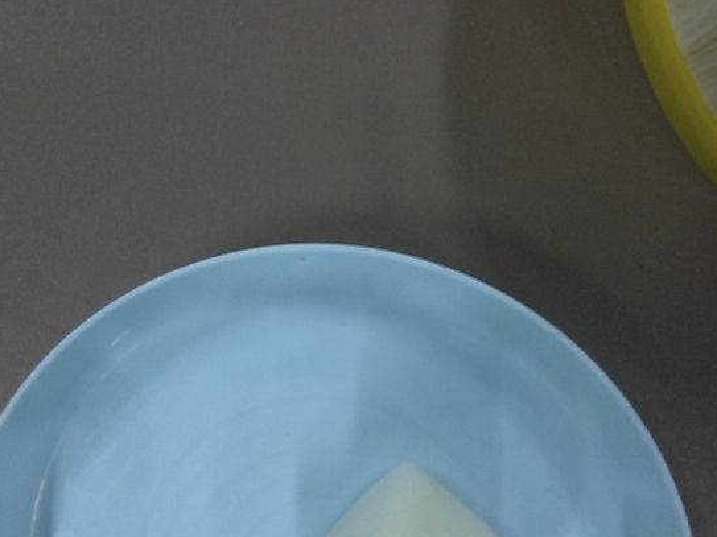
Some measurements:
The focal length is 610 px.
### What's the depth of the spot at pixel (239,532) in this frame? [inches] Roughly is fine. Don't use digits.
Seven inches

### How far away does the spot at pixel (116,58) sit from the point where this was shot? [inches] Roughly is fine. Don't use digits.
Seven inches

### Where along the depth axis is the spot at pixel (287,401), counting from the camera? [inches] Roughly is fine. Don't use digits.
Seven inches

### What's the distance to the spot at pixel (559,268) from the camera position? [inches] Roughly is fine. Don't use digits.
Seven inches

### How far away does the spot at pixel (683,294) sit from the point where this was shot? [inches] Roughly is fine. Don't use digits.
Seven inches

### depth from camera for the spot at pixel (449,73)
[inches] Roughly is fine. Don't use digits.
Seven inches

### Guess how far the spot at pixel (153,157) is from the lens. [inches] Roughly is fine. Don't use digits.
Seven inches

